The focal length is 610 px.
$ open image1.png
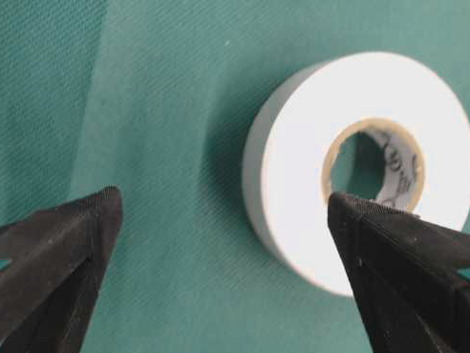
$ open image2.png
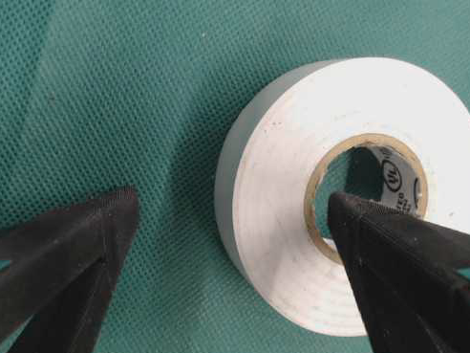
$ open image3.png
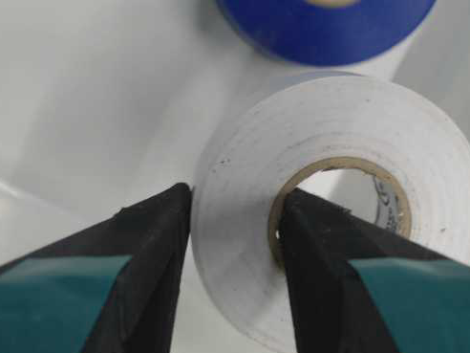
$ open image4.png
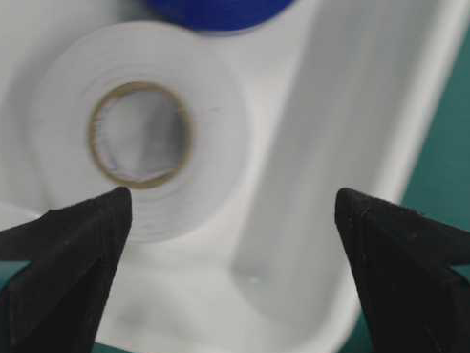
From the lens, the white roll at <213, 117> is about 0.210 m away.
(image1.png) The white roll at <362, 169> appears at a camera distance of 0.213 m.
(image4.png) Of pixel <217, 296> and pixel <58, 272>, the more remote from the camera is pixel <217, 296>.
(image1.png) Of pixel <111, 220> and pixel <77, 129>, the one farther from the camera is pixel <77, 129>.
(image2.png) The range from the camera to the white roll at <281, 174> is 0.151 m.
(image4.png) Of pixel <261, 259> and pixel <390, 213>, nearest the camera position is pixel <390, 213>.
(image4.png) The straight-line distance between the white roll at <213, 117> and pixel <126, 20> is 0.050 m.
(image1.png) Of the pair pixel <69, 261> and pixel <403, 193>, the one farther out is pixel <403, 193>.
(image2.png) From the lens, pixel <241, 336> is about 0.176 m away.
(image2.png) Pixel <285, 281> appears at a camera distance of 0.156 m.
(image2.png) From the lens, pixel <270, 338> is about 0.179 m away.
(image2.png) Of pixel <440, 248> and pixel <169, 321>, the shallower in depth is pixel <440, 248>.
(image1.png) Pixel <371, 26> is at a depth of 0.209 m.
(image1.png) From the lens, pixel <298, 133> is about 0.183 m away.
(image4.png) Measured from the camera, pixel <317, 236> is 0.216 m away.
